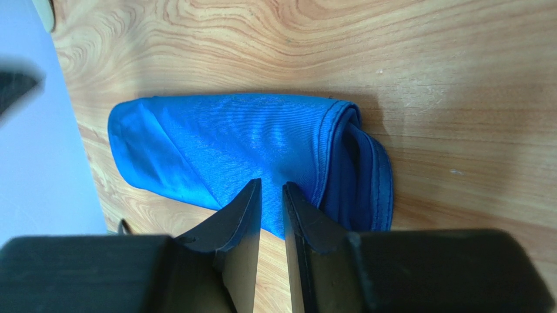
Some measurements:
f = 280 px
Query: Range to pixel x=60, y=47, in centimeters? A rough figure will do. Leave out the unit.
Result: 44
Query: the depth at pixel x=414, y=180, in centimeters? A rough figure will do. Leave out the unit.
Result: 11
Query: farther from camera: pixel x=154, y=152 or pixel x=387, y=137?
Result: pixel x=154, y=152
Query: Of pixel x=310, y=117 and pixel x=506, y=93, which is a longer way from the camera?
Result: pixel x=310, y=117
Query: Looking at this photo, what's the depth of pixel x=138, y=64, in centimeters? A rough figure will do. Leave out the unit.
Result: 26
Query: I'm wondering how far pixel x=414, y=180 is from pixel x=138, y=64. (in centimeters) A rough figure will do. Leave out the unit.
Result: 25
